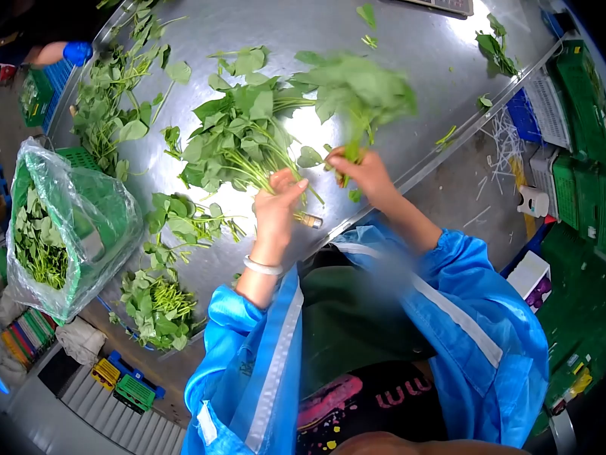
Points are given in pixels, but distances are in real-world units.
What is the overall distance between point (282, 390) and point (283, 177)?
33.7cm

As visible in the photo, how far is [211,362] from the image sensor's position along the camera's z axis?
0.30m

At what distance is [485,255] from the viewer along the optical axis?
0.976ft

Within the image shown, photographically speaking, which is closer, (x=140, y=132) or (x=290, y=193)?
(x=290, y=193)

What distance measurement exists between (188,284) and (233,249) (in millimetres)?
234

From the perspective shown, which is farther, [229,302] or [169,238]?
[169,238]

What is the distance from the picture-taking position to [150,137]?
0.54 meters

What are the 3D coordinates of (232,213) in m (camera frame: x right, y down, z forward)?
(-0.185, -0.038, 0.595)

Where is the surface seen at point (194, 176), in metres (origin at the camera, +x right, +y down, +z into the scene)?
(-0.277, -0.135, 0.545)

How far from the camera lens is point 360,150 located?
1.204 ft

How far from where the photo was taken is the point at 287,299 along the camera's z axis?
0.32 m

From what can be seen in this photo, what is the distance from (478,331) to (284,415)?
7.75 inches

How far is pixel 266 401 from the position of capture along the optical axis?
18.0 centimetres

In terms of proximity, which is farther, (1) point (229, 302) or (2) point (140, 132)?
(2) point (140, 132)

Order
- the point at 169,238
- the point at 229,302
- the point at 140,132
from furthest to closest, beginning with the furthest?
the point at 169,238 → the point at 140,132 → the point at 229,302

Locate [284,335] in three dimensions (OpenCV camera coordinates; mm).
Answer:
(-21, 127, 255)

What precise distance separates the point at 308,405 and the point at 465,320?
176 millimetres

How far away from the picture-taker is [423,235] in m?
0.35

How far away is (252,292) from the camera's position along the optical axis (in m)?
0.37

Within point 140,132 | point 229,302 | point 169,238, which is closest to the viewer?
point 229,302

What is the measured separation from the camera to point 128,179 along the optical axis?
0.58 metres

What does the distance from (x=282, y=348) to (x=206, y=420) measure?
12.2 cm

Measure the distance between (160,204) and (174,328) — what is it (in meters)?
0.43
